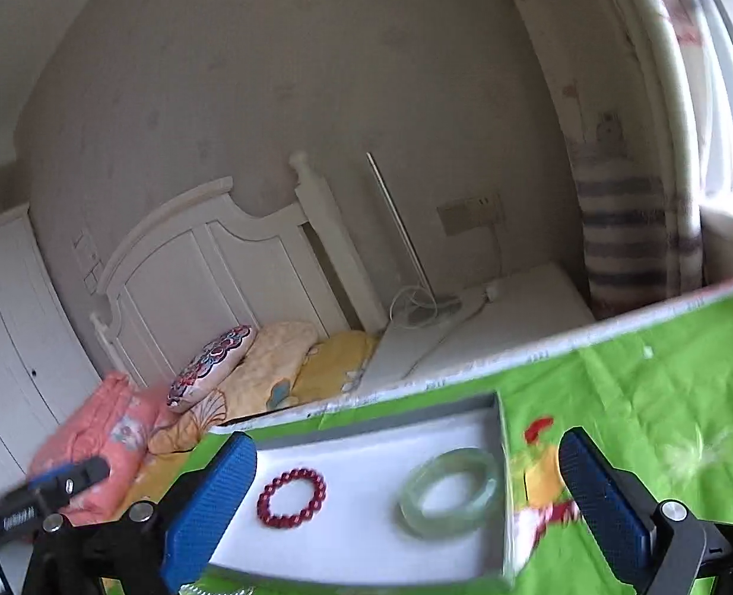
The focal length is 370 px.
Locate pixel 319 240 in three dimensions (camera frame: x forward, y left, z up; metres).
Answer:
(1.088, 0.144, 0.172)

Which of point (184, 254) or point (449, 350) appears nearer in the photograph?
point (449, 350)

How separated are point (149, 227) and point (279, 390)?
0.86 metres

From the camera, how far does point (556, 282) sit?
805 millimetres

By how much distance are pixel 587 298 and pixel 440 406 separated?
736 millimetres

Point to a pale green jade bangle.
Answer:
(451, 492)

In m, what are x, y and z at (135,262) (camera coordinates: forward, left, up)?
(1.318, 0.980, 0.169)

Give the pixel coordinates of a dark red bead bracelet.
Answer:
(292,499)

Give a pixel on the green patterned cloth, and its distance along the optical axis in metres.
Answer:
(673, 415), 0.191 metres

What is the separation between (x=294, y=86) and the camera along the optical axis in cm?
95.6

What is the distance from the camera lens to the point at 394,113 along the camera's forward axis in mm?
914

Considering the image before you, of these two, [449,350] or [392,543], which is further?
[449,350]

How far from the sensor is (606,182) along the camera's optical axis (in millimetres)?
550

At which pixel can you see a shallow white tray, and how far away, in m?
(359, 551), 0.225 m

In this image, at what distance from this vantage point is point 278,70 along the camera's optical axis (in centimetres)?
94.8

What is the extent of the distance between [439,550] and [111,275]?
5.738 ft

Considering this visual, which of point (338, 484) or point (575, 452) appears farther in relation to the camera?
point (338, 484)

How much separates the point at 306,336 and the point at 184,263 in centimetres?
56.9

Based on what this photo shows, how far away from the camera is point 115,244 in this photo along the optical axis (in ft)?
4.58

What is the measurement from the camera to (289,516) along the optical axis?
0.913ft

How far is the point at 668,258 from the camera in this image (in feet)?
1.30
